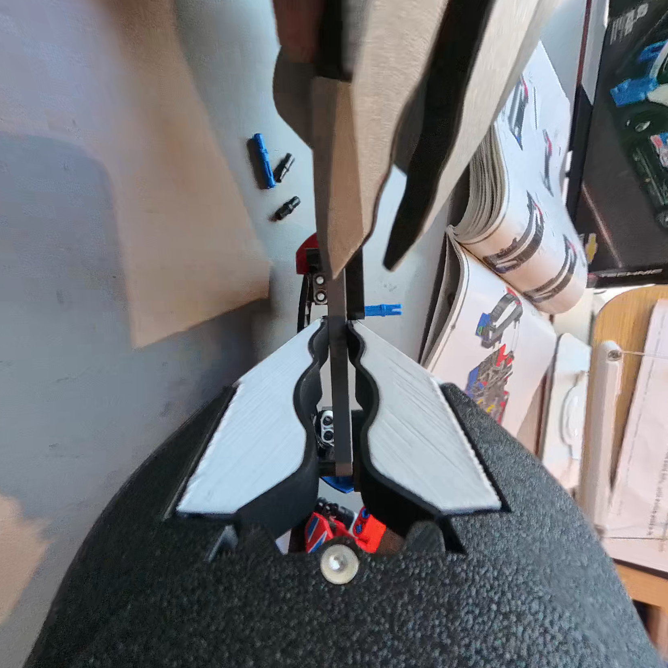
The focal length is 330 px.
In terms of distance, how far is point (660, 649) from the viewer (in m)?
1.079

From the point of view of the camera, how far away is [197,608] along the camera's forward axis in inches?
1.75

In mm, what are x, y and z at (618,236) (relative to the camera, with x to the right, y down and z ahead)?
(363, -123, 417)

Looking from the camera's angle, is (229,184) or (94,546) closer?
(94,546)

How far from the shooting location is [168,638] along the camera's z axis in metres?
0.041

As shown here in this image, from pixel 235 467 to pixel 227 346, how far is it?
9.9 cm

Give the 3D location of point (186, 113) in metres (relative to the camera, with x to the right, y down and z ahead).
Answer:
(-0.064, -0.095, 0.150)

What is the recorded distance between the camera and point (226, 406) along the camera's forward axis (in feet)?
0.286

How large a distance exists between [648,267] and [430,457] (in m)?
0.487

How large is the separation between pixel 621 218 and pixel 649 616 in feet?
5.225

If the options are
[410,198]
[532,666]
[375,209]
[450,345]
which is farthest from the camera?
[450,345]

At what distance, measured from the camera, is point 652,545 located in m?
0.323

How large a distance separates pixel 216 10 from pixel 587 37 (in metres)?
0.552

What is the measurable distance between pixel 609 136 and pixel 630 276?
0.201 metres

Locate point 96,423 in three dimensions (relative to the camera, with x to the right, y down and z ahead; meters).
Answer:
(-0.094, 0.036, 0.130)

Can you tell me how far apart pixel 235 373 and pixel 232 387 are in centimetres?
7.3

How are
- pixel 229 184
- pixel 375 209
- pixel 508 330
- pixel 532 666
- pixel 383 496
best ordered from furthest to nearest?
1. pixel 508 330
2. pixel 229 184
3. pixel 375 209
4. pixel 383 496
5. pixel 532 666

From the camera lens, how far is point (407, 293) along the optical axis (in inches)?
9.64

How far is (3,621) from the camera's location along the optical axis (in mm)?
112

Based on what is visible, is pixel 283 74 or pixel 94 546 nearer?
pixel 94 546

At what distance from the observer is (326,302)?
0.150m

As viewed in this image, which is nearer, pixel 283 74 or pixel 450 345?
pixel 283 74

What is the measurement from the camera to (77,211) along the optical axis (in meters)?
0.127
